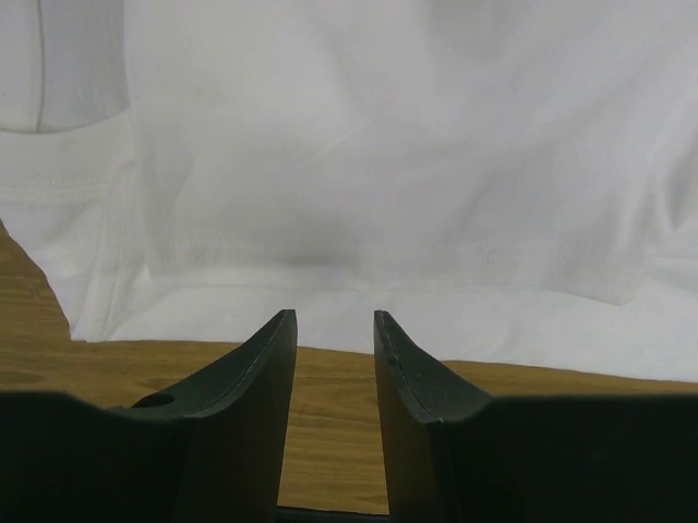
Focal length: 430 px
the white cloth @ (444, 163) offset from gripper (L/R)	Right: 4.1 cm
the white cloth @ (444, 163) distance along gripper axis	5.1 cm
